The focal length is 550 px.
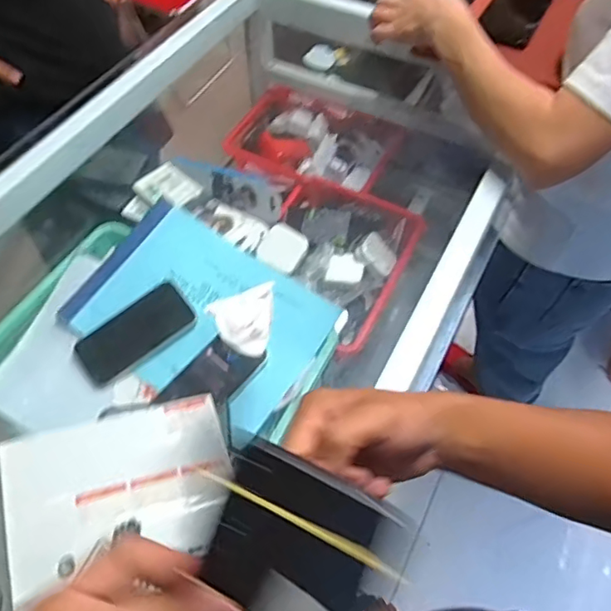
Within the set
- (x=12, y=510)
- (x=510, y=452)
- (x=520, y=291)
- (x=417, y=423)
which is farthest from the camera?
(x=520, y=291)

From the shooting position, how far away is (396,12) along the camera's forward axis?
68.7 centimetres

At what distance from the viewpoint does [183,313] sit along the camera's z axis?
27.98 inches

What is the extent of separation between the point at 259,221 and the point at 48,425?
391 millimetres

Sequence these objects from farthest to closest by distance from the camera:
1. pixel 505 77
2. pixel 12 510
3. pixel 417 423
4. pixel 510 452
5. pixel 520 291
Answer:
1. pixel 520 291
2. pixel 505 77
3. pixel 12 510
4. pixel 510 452
5. pixel 417 423

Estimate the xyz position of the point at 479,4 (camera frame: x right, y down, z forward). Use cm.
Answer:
(26.7, -46.3, 85.0)

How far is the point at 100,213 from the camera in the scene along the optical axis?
2.630 feet

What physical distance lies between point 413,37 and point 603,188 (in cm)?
30.1

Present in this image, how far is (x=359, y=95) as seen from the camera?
91.2 centimetres

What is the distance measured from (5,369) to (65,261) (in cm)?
16.1

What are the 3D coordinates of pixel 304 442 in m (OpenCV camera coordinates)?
(-0.001, 0.082, 0.330)

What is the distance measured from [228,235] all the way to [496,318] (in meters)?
0.477

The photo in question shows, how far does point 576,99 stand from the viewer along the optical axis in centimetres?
52.3

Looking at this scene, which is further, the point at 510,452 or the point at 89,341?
the point at 89,341

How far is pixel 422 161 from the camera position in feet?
3.100

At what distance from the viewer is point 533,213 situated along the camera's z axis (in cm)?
79.4

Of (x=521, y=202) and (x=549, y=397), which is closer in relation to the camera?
(x=521, y=202)

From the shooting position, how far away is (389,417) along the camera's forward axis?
0.322 meters

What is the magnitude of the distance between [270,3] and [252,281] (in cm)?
46.8

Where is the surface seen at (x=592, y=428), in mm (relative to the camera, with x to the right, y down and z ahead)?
(198, 85, 382)

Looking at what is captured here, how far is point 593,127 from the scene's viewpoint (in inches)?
20.48

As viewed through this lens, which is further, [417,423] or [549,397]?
[549,397]

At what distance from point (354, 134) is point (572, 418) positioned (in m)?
0.718
